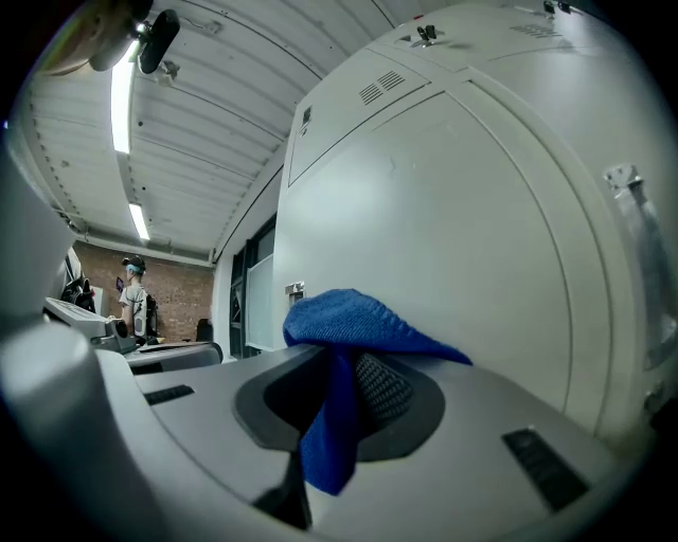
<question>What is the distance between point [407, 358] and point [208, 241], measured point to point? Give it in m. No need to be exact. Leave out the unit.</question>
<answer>4.5</answer>
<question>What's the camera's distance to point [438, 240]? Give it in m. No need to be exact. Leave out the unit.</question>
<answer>0.1</answer>
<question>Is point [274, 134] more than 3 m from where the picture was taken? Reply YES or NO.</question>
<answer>NO</answer>
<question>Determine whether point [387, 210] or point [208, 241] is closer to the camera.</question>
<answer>point [387, 210]</answer>
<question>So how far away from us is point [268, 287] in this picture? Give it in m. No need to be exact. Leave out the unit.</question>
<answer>2.0</answer>
